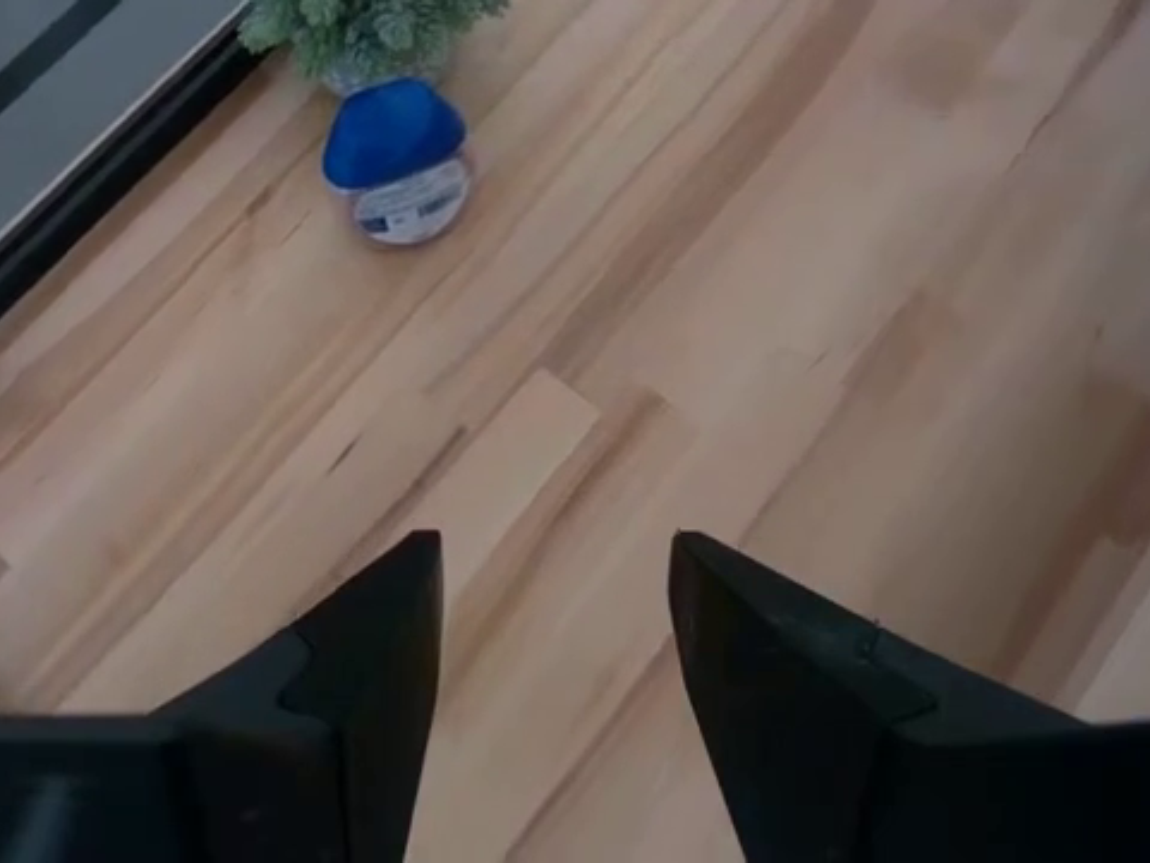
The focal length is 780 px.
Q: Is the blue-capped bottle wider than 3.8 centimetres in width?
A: Yes.
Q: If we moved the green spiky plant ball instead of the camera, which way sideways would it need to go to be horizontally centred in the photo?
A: right
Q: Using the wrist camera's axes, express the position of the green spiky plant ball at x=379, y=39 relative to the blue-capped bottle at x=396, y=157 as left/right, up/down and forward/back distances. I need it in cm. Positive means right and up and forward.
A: -0.9, 6.0, 1.0
